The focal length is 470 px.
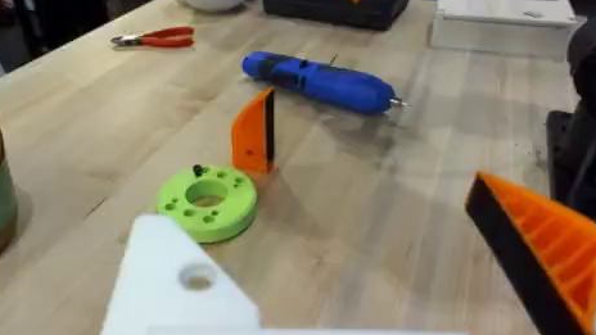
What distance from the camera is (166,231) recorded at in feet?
0.468

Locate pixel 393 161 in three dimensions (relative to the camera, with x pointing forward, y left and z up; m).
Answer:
(0.493, -0.097, 0.007)

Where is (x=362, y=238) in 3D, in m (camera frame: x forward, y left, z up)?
(0.403, -0.054, -0.060)

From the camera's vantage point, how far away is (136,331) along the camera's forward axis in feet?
0.365

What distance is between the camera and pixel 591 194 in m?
0.426

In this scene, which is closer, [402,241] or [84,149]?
[402,241]

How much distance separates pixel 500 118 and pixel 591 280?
17.34 inches

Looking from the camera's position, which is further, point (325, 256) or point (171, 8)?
point (171, 8)

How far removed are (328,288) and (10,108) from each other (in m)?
0.469

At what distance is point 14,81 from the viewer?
624mm

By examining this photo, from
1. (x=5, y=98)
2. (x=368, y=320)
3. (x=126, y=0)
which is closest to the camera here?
(x=368, y=320)

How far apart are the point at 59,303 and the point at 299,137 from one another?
293mm

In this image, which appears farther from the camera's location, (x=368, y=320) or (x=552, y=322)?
(x=368, y=320)

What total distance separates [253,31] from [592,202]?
551 mm

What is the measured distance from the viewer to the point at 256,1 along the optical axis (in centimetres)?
91.1

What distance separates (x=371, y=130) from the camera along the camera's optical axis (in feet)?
1.770

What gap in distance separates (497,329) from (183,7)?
2.542ft

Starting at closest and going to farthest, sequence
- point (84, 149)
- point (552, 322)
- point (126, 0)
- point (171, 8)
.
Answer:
point (552, 322)
point (84, 149)
point (171, 8)
point (126, 0)

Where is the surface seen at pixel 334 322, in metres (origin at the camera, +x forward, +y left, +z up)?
(0.335, -0.025, -0.110)

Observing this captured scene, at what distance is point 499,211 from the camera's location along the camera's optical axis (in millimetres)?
185

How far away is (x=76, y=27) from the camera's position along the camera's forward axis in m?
2.450

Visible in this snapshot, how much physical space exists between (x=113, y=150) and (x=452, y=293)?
360mm

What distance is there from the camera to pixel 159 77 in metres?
0.641
